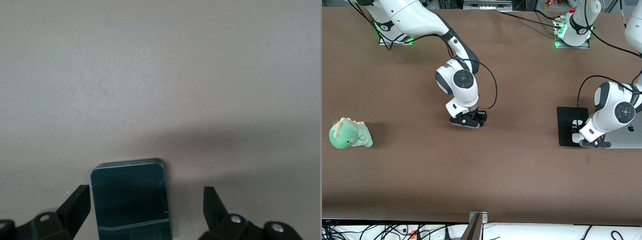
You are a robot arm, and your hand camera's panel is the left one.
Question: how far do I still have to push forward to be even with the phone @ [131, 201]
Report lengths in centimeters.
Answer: about 1.8 cm

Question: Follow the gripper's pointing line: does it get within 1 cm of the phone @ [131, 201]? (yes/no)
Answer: no

